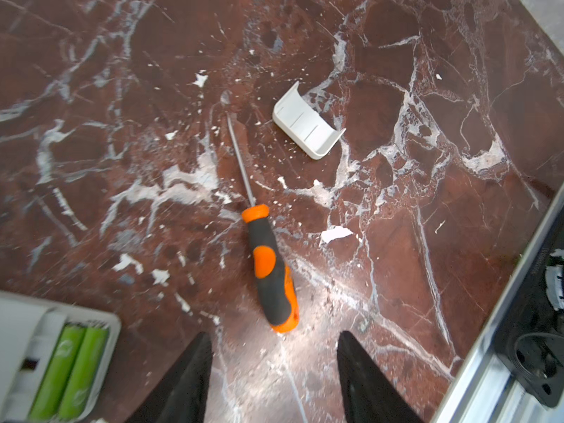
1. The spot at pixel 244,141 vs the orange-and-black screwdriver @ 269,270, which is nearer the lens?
The orange-and-black screwdriver @ 269,270
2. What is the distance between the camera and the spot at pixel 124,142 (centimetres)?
16.4 cm
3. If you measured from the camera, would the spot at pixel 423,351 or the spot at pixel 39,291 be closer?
The spot at pixel 39,291
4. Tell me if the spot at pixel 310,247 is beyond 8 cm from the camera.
Yes
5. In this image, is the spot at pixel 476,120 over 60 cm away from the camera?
No
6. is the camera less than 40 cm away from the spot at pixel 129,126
Yes
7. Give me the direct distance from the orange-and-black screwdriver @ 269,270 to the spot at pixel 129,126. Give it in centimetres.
13.9 cm
